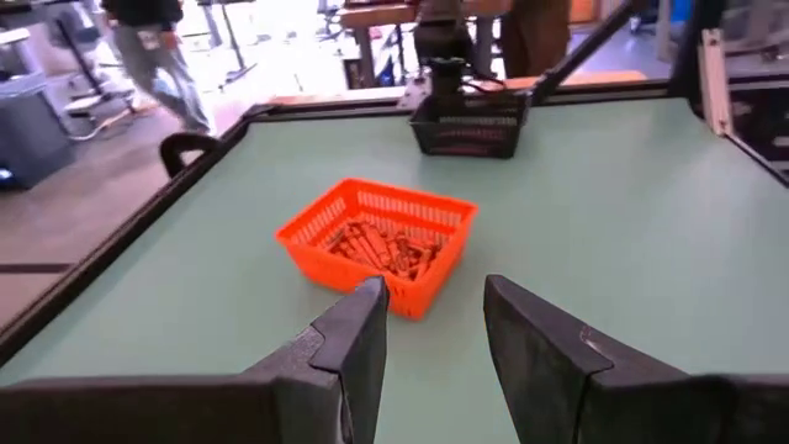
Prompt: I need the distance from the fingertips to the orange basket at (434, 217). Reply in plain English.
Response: Estimated at 27.8 cm.

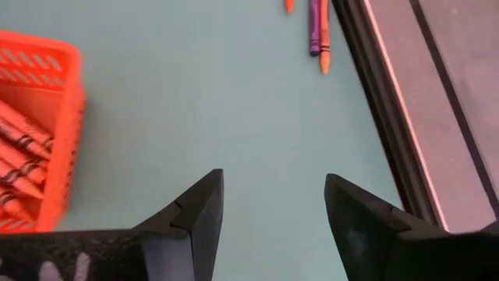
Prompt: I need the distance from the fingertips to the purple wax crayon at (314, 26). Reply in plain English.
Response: Estimated at 18.3 cm.

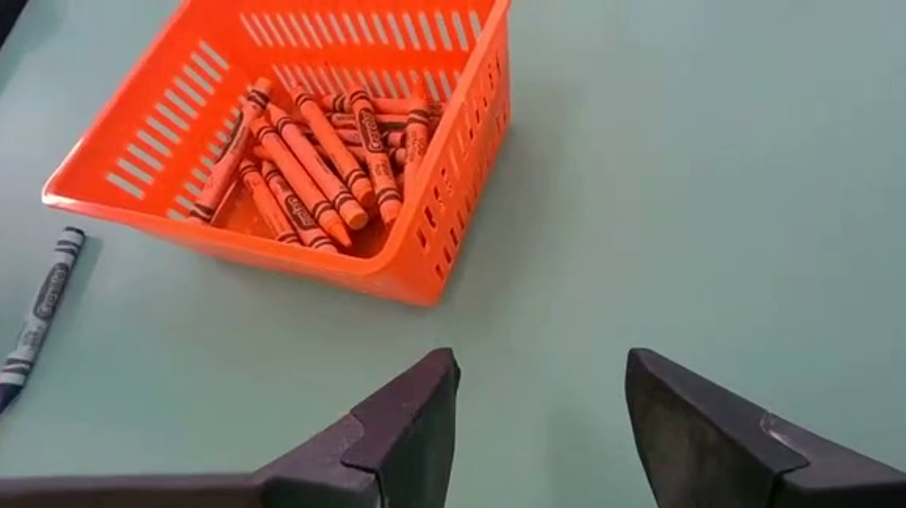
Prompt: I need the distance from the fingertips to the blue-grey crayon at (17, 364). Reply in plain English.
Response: Estimated at 24.7 cm.

